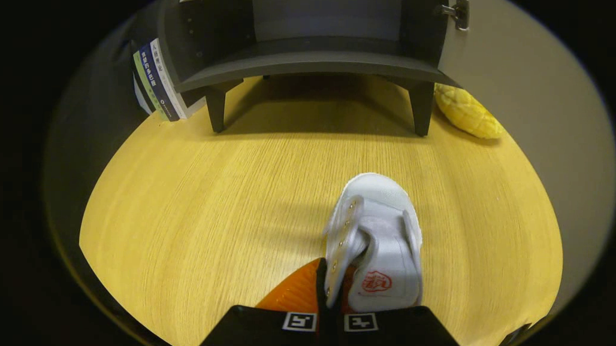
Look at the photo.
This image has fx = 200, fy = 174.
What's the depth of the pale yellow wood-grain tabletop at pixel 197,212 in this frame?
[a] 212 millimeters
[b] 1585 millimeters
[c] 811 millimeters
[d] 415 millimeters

[a] 212 millimeters

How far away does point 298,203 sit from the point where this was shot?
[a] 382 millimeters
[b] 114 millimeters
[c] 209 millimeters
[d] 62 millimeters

[c] 209 millimeters

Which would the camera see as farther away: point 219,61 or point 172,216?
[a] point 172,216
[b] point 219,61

[b] point 219,61

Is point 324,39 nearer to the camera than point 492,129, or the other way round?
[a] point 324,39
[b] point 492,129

[b] point 492,129

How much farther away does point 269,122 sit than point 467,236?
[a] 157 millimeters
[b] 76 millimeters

[a] 157 millimeters

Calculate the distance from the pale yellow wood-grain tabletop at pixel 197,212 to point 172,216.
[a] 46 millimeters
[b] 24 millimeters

[a] 46 millimeters

